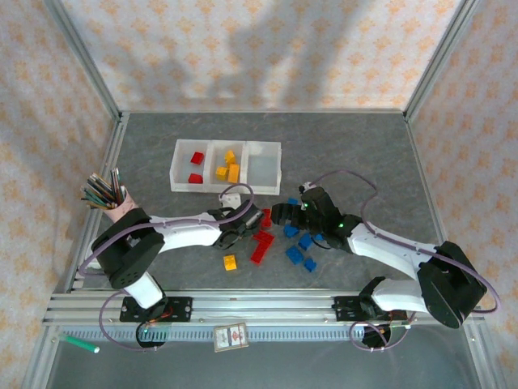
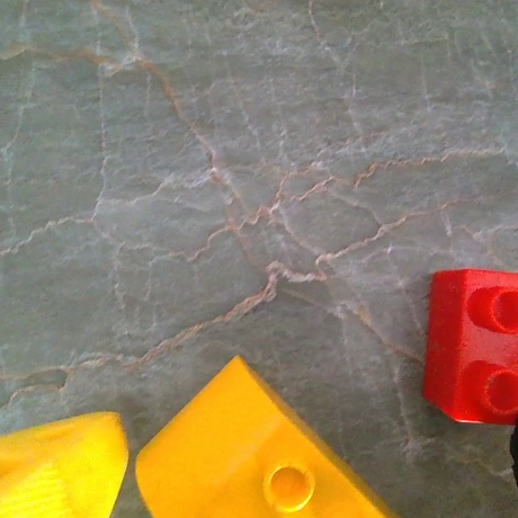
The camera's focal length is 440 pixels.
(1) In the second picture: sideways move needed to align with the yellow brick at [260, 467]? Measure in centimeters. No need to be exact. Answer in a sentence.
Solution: My estimate is 1 cm left.
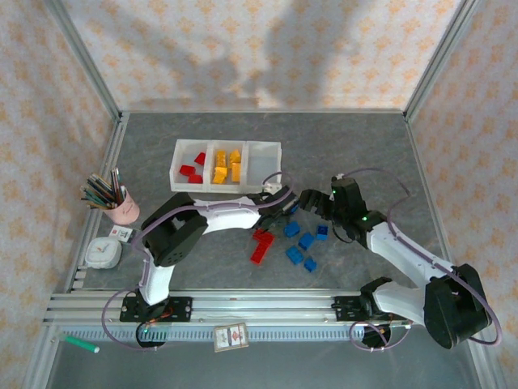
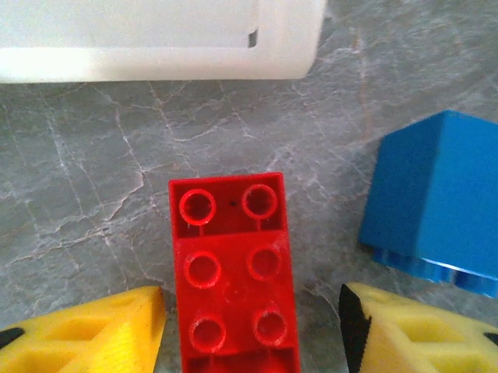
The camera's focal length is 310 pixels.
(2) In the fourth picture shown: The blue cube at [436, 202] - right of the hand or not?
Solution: Yep
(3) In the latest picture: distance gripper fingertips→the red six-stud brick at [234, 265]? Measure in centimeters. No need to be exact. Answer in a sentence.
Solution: That's about 2 cm.
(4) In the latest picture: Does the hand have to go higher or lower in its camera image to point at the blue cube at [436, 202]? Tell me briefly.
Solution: Up, as the camera sees it.
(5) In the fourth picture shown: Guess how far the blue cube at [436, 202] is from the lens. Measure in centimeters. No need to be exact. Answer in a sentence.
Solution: It's about 7 cm away.
